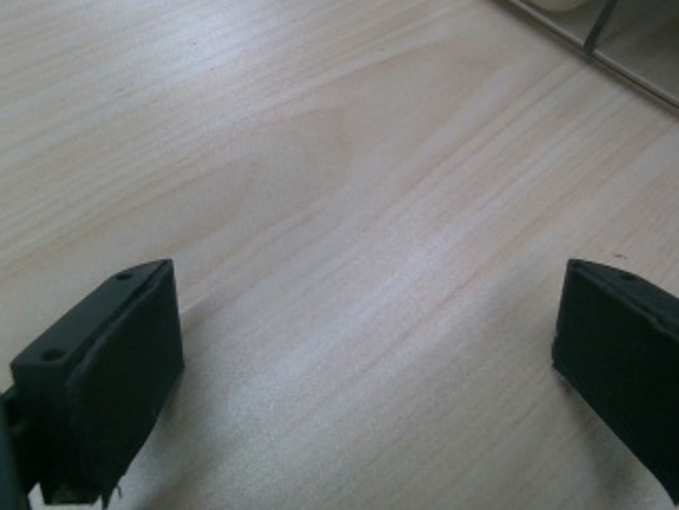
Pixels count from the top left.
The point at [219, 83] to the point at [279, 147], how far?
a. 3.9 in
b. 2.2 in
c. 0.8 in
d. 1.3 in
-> d.
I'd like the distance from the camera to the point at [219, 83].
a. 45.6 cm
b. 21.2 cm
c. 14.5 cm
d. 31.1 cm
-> c.
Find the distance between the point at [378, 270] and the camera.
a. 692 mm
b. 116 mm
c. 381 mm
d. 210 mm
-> b.
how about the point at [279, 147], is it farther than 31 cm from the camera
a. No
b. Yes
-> a.
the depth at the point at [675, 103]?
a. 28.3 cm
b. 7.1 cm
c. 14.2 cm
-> c.
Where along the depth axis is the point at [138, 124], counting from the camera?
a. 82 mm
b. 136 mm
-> b.
